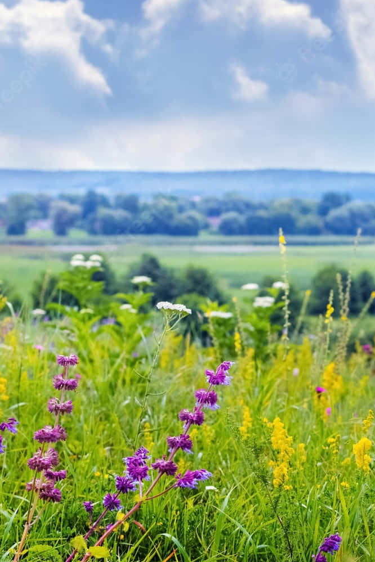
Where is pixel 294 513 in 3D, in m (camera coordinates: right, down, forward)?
(0.35, 0.75, 2.63)

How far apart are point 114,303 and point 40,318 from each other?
3.40ft

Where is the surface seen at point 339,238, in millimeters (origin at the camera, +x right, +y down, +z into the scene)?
(1491, -414, 7849)

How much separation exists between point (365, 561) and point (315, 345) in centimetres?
414

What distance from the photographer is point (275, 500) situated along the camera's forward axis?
2.55 metres

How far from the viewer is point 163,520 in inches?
107

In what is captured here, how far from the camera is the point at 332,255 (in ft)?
38.6

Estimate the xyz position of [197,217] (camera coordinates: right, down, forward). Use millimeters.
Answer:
(207, -1333, 16795)

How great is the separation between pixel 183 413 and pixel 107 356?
2.40m

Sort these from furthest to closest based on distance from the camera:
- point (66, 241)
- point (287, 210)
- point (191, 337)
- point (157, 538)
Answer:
point (287, 210) > point (66, 241) > point (191, 337) > point (157, 538)

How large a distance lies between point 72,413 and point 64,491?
0.78m

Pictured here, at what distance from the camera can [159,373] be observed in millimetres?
4493

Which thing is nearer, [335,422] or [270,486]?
[270,486]

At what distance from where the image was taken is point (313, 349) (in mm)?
6761

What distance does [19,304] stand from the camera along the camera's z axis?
7214mm

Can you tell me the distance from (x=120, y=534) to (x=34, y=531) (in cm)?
28

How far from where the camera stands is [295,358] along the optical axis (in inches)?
218

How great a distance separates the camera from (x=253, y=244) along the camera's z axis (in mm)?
14970

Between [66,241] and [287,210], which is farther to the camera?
[287,210]

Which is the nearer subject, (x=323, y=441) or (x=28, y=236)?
(x=323, y=441)

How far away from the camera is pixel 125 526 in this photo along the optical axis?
2464 mm

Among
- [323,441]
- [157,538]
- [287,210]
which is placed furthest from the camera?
[287,210]

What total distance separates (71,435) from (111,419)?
8.7 inches
